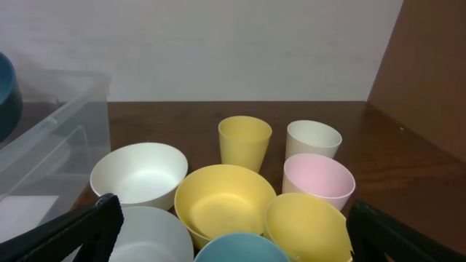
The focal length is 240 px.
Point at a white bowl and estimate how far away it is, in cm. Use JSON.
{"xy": [140, 173], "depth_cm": 35.6}
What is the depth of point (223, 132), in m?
0.352
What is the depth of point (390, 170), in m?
0.420
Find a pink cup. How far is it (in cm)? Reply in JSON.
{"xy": [317, 177], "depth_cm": 30.6}
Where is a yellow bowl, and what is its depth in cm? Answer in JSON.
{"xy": [223, 196], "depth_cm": 33.3}
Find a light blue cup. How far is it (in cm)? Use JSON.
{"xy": [238, 247], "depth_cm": 19.4}
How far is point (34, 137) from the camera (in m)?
0.213
